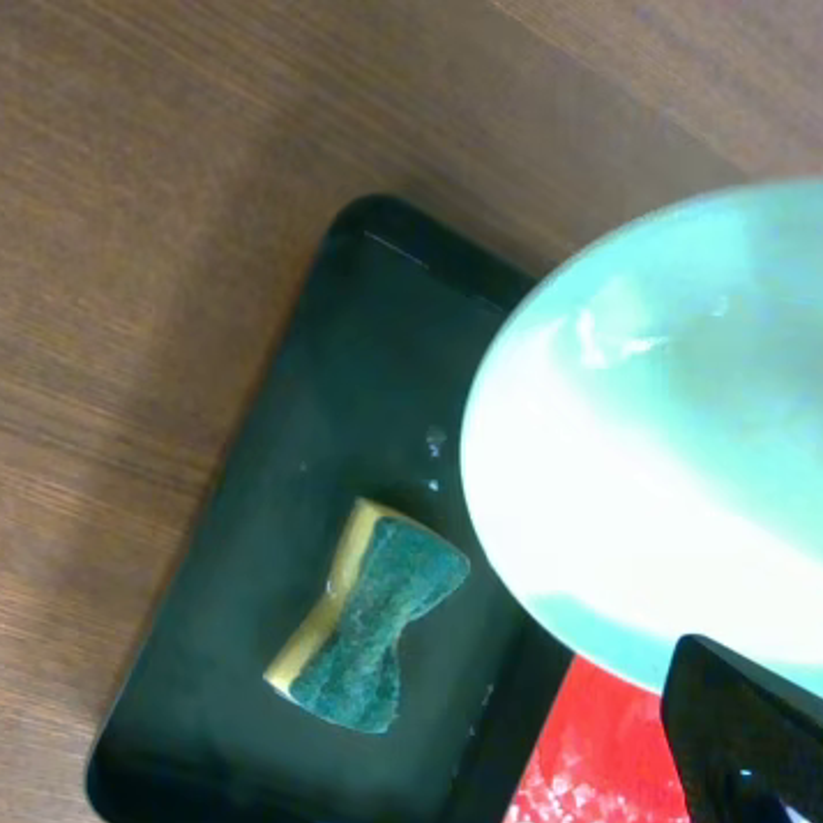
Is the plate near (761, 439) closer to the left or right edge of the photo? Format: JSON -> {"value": "right"}
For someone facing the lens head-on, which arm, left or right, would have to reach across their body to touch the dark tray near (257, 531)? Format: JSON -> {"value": "left"}
